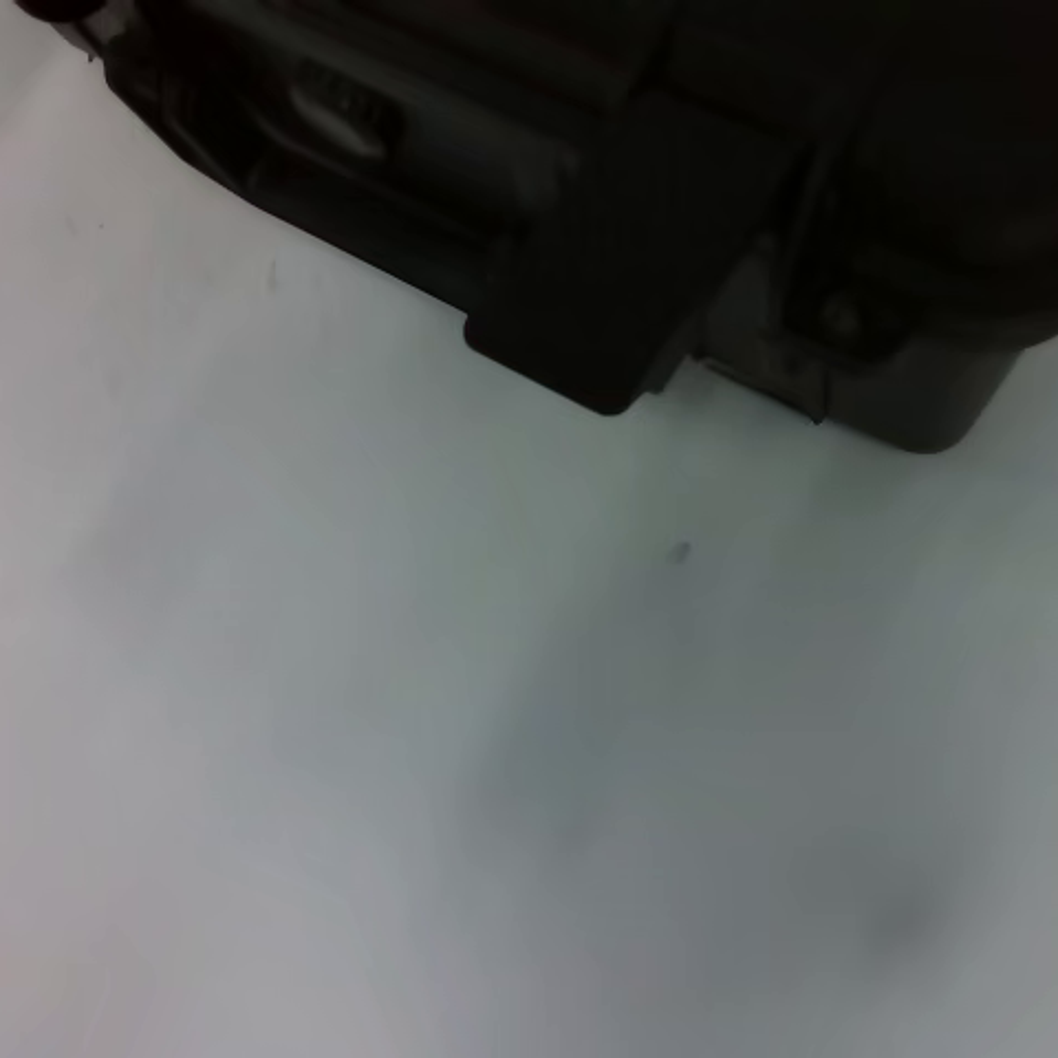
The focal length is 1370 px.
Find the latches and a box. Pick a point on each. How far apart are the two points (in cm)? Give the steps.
Latches: pixel (589, 309), depth ≈ 17.5 cm
Box: pixel (887, 243), depth ≈ 19.2 cm
Gap in the image plane ≈ 4.4 cm
Depth gap = 19.2 − 17.5 = 1.7 cm
Straight-line distance = √(gap in the image plane² + depth gap²) = √(4.4² + 1.7²) = 4.7 cm
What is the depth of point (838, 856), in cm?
27.8
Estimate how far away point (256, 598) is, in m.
0.299
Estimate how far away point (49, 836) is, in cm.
29.9
